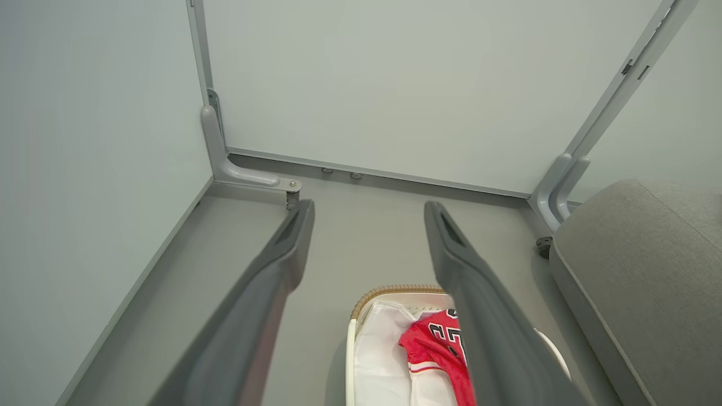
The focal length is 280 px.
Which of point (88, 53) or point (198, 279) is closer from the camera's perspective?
point (88, 53)

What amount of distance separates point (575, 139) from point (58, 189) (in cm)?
103.5

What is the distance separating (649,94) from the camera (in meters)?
0.658

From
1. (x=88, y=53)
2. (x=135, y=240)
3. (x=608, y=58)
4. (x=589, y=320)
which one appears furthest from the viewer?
(x=608, y=58)

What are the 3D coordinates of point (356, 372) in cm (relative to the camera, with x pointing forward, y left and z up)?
(41.2, 0.6, -27.1)

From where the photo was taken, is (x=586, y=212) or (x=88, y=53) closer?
(x=88, y=53)

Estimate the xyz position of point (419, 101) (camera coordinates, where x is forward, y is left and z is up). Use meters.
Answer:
(0.676, -0.146, 0.229)

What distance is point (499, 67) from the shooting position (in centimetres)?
62.6

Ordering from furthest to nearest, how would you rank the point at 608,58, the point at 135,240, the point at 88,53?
1. the point at 608,58
2. the point at 135,240
3. the point at 88,53

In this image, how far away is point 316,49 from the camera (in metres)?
0.602

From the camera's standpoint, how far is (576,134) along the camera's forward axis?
73.2 cm

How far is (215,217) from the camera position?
671 mm

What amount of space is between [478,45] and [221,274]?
0.734m

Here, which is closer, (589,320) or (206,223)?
(589,320)

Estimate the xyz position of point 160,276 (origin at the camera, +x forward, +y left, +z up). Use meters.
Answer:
(0.536, 0.398, -0.163)

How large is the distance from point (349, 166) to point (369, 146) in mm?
84

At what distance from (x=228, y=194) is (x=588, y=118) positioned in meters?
0.973

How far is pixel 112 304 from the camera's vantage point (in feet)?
1.257

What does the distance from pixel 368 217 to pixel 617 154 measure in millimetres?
744

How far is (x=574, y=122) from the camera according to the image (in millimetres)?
710

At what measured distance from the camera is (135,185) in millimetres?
397

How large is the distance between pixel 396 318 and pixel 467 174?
0.514m

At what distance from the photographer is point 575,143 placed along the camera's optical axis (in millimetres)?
749
